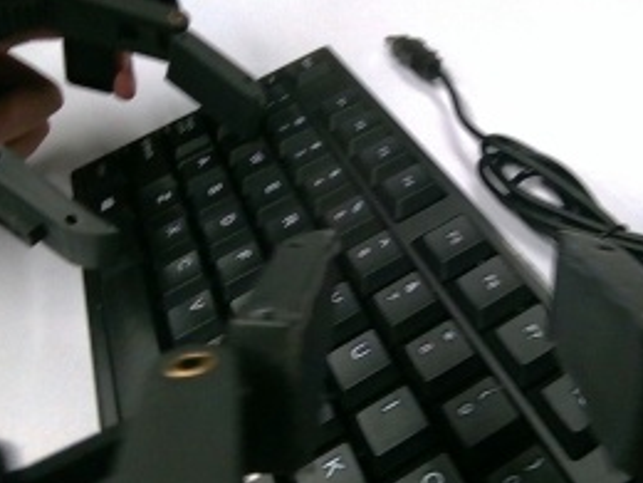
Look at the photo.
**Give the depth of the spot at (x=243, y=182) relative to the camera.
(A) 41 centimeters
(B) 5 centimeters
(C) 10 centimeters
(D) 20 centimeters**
(D) 20 centimeters

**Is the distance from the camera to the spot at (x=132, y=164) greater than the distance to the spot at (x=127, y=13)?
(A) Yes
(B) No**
(A) Yes

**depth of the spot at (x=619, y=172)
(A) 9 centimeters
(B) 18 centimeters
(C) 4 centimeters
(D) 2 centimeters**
(B) 18 centimeters

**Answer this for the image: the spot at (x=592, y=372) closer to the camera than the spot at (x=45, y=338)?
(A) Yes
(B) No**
(A) Yes

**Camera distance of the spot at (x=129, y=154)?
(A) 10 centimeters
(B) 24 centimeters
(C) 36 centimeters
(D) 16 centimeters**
(B) 24 centimeters

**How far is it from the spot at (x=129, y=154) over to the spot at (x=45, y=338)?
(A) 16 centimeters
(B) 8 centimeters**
(B) 8 centimeters

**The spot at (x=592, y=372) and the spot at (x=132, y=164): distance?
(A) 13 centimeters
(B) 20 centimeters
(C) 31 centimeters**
(B) 20 centimeters

